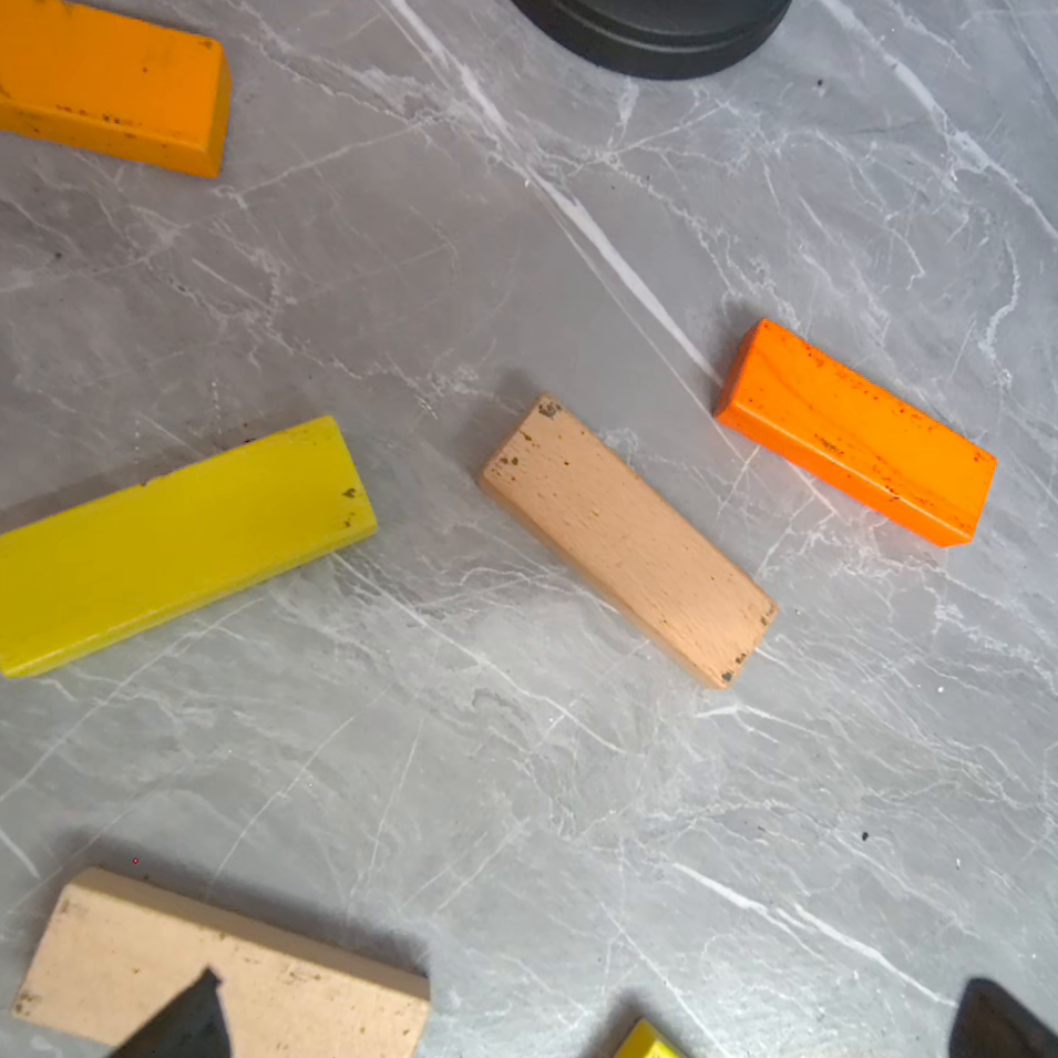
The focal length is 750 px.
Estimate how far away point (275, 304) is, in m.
0.20
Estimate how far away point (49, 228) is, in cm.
19.1
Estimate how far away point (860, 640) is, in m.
0.24
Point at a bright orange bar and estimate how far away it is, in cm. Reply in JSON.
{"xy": [808, 408], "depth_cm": 22.4}
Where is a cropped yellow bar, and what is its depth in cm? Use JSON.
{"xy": [187, 537], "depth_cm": 18.0}
